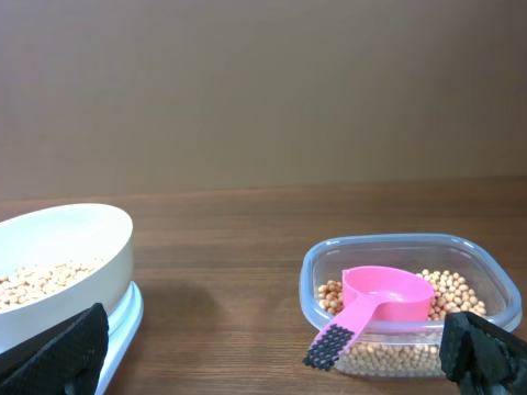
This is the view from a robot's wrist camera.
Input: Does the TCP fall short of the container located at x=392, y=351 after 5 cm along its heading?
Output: Yes.
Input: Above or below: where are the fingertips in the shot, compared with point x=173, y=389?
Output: The fingertips appear above point x=173, y=389 in the shot.
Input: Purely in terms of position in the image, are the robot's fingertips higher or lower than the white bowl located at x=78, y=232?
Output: In the image, the robot's fingertips appear lower than the white bowl located at x=78, y=232.
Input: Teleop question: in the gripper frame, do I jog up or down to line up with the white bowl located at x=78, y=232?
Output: In the end effector's frame, the vertical direction toward the white bowl located at x=78, y=232 is down.
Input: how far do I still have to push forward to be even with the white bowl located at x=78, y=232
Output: 25.5 cm ahead.
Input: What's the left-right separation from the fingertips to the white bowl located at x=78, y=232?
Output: For the white bowl located at x=78, y=232: 21.8 cm left.
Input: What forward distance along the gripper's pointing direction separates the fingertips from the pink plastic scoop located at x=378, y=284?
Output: 19.2 cm forward.
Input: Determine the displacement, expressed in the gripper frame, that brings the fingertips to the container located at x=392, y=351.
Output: The hand-frame displacement from the fingertips to the container located at x=392, y=351 is 8.0 cm right, 13.7 cm down and 11.6 cm forward.
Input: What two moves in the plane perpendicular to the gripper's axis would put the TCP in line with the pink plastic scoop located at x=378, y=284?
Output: To center the pink plastic scoop located at x=378, y=284 on the tool axis, the gripper moves 8.8 cm right and 13.7 cm down.
